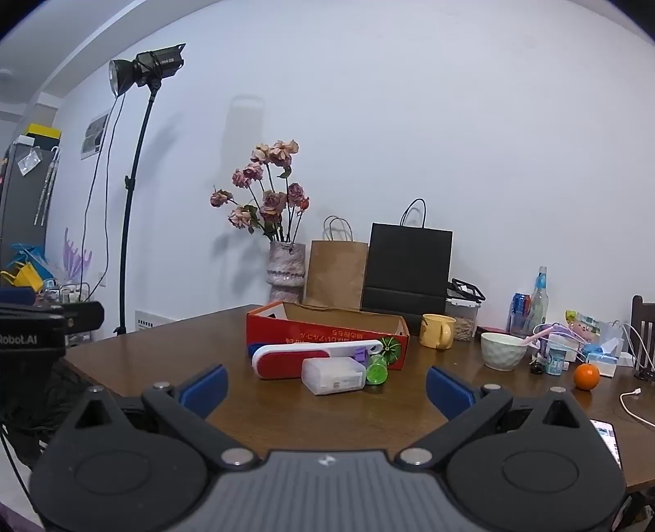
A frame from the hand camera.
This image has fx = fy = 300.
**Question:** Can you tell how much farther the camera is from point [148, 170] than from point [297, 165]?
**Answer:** That's about 23.9 cm.

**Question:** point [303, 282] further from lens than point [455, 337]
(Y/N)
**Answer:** Y

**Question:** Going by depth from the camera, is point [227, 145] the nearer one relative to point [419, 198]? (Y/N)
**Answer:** N

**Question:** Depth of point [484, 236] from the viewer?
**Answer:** Roughly 91.6 cm from the viewpoint.

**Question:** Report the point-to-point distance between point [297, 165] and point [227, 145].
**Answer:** Roughly 37.2 cm in a straight line.

